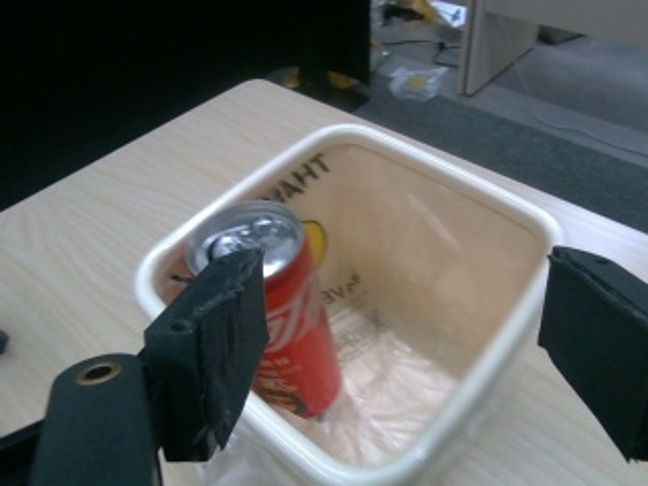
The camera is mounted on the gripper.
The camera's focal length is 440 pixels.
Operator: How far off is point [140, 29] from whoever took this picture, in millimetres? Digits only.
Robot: 1093
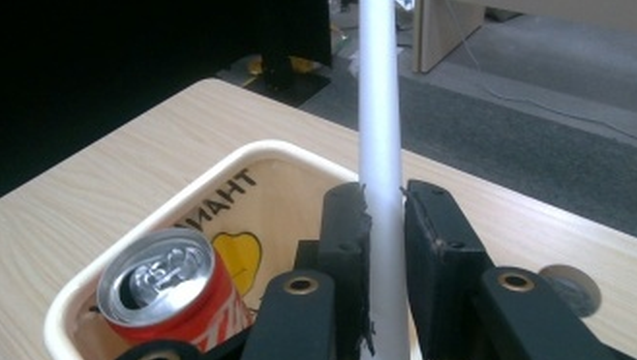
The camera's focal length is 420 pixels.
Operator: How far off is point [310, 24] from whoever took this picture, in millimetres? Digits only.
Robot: 1620
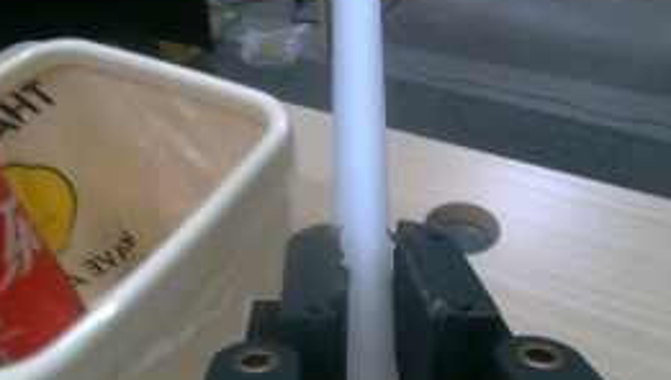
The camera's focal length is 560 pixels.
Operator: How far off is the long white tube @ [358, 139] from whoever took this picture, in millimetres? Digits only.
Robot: 117
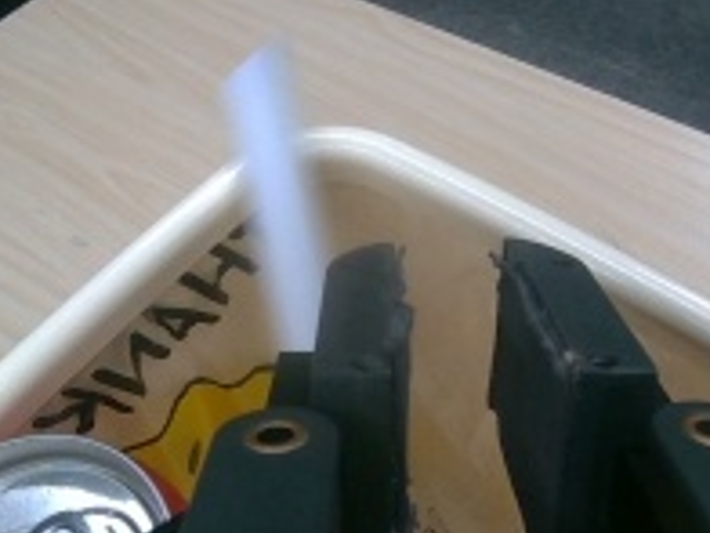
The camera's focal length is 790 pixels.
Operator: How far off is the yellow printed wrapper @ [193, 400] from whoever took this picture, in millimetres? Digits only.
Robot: 185
